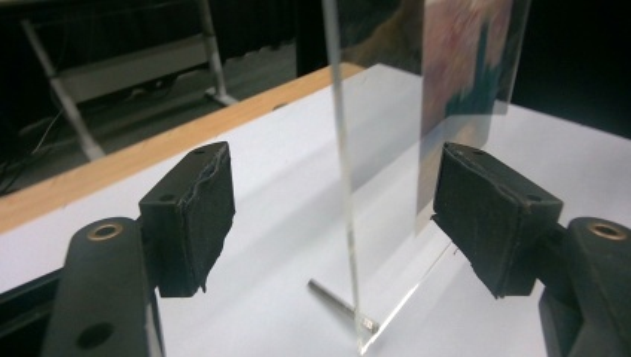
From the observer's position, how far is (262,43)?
262.6 centimetres

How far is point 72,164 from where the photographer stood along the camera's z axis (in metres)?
1.507

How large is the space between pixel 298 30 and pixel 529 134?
1.289 meters

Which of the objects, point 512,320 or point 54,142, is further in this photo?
point 54,142

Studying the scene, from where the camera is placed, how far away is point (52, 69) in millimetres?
1327

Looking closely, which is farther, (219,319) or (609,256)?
(219,319)

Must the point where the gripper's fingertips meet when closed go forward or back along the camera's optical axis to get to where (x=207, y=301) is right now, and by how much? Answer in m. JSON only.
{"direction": "forward", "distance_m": 0.166}

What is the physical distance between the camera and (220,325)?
25.8cm

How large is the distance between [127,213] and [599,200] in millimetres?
536

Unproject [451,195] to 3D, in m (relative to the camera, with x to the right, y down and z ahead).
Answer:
(0.041, 0.005, 0.098)

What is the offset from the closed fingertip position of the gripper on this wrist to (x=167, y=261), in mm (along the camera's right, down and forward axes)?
(-39, 24, -33)

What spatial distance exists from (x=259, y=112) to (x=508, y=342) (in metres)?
0.475

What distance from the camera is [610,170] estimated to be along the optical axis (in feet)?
1.356

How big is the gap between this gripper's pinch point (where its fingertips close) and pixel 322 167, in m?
0.311

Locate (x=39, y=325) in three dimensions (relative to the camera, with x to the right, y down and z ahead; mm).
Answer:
(-53, 28, 61)

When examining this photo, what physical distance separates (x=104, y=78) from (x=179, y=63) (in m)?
0.378

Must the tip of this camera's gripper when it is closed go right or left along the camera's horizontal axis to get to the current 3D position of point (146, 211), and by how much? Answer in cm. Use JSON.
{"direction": "left", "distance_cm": 4.2}

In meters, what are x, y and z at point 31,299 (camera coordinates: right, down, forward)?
(-0.055, 0.023, 0.062)

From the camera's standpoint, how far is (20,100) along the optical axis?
147.7 centimetres

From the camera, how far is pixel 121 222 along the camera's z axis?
0.237 feet

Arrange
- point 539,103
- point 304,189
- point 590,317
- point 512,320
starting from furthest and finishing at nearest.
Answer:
point 539,103, point 304,189, point 512,320, point 590,317

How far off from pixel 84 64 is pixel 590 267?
191.9 centimetres

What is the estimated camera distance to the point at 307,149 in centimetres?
44.9

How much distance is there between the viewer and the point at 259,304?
271mm

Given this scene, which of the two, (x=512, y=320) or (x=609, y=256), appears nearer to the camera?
(x=609, y=256)

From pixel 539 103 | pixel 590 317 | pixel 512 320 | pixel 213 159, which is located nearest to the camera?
pixel 590 317

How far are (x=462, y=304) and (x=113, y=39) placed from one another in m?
1.900
